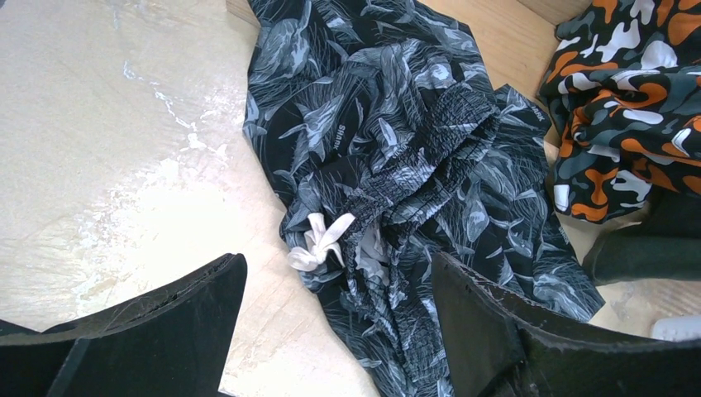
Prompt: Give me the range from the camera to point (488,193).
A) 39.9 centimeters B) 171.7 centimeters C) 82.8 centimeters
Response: A)

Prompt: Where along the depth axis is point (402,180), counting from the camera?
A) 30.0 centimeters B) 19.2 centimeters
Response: A)

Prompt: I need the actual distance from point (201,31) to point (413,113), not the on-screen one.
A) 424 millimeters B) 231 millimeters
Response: B)

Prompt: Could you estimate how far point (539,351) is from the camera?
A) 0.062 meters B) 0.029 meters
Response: A)

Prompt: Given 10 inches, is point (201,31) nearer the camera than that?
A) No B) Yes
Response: A)

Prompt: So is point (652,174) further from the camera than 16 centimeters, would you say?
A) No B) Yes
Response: B)

